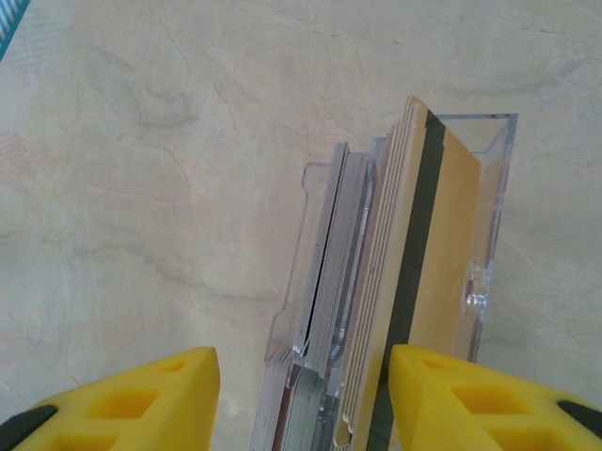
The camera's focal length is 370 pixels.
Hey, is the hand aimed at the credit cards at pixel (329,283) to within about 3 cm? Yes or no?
Yes.

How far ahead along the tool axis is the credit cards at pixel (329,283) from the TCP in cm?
5.0 cm.

